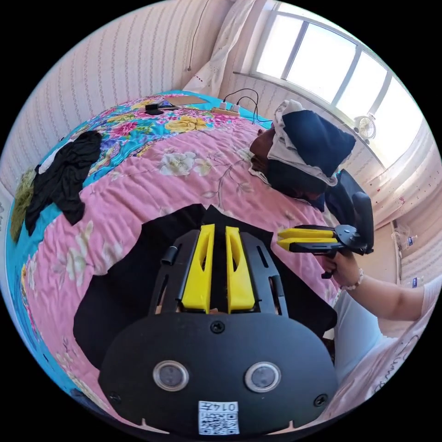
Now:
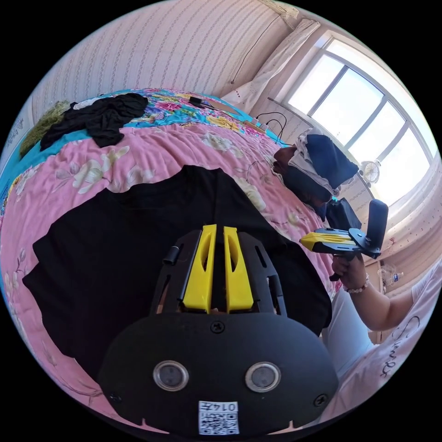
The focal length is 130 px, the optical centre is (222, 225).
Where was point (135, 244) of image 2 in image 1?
[134, 320]
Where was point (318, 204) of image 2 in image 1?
[314, 197]
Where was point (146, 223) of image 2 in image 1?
[134, 302]
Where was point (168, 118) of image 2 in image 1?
[124, 147]
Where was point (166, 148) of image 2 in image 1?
[125, 204]
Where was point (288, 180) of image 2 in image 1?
[272, 177]
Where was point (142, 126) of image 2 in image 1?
[99, 177]
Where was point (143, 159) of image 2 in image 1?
[108, 231]
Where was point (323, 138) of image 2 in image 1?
[304, 114]
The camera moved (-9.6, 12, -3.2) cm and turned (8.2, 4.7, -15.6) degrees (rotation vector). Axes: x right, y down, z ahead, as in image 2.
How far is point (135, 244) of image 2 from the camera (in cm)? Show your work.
Same point in image 1: (134, 320)
Lens distortion: too large to triangulate
Estimated depth ~ 16.3 cm
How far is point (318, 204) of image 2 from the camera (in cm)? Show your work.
Same point in image 1: (314, 197)
Lens distortion: too large to triangulate
Estimated depth ~ 41.1 cm
